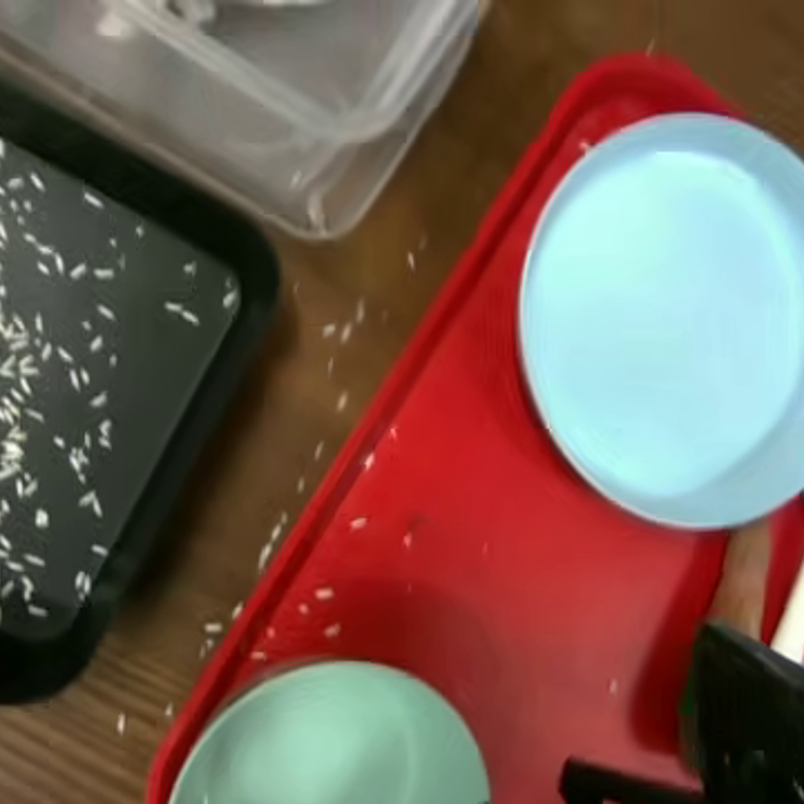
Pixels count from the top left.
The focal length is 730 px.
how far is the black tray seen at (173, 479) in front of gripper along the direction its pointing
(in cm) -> 16.7 cm
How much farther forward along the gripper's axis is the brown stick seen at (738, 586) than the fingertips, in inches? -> 7.5 in
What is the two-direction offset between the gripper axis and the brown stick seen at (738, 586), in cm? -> 18.6 cm to the right and 15.0 cm down
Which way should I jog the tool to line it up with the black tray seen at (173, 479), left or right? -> left
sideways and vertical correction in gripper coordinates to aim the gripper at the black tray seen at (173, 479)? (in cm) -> 6.2 cm to the left and 7.6 cm down
